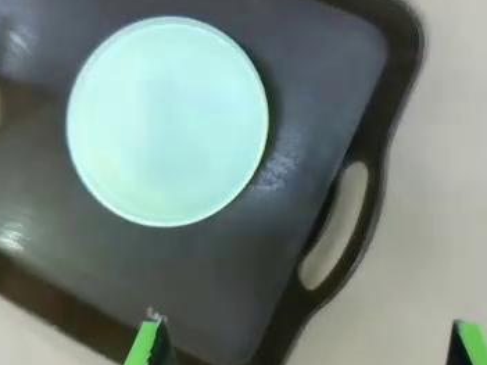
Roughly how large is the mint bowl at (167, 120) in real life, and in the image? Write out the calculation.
Physical size ≈ 11.4 cm
Edges: (167, 17), (167, 226)
Size in pixels = 226 − 17 = 209 px
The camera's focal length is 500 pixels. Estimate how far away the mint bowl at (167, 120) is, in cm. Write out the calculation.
Distance from the camera = focal length × physical size ÷ size in pixels = 500 × 11.4 ÷ 209 = 27.3 cm
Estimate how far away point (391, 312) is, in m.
0.324
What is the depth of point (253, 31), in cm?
30.7
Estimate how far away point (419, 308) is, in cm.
32.2
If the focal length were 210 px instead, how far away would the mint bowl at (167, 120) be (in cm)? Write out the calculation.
Distance from the camera = focal length × physical size ÷ size in pixels = 210 × 11.4 ÷ 209 = 11.5 cm
